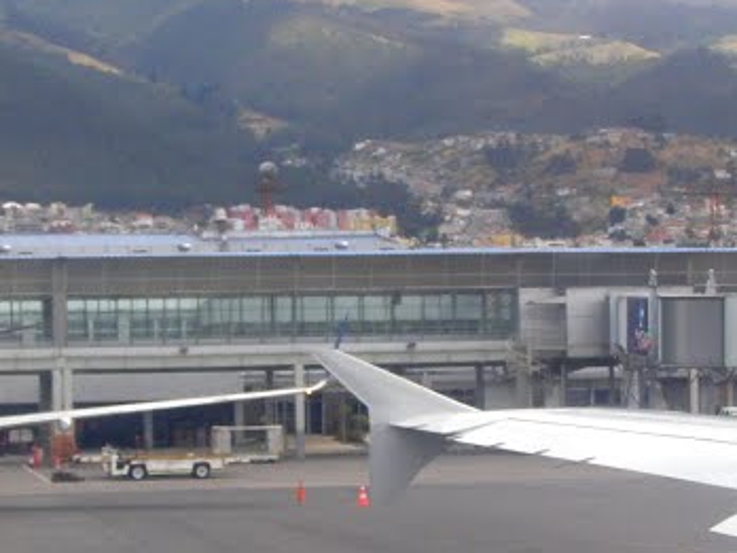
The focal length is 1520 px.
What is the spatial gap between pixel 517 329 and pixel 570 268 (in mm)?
3129

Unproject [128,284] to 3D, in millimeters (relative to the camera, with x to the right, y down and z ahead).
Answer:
(-8822, 310, 55287)

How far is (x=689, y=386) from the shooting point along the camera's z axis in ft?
175

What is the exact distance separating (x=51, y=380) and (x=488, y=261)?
17.0 metres

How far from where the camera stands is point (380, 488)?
14246 millimetres

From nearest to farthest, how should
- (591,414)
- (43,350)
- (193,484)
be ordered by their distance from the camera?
(591,414), (193,484), (43,350)

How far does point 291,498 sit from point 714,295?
15861 millimetres

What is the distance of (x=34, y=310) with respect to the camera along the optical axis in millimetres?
55286

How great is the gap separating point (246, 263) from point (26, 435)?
11.1 meters

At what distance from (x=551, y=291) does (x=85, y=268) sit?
1739 centimetres

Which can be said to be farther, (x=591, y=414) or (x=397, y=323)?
(x=397, y=323)

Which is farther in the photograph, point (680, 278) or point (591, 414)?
point (680, 278)

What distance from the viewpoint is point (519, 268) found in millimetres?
57577

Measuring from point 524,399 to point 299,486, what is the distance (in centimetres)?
1728

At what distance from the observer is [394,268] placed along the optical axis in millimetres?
57347

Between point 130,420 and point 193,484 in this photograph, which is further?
point 130,420

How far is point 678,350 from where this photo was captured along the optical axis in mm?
46869

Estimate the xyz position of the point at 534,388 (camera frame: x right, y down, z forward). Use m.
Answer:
(6.19, 4.19, 57.12)

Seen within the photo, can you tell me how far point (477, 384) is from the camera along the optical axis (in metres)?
60.4

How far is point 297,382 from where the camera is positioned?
2175 inches

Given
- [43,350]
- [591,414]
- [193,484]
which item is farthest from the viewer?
[43,350]

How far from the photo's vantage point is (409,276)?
5744cm

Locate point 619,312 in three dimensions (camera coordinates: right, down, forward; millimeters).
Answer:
(8173, 1169, 49985)
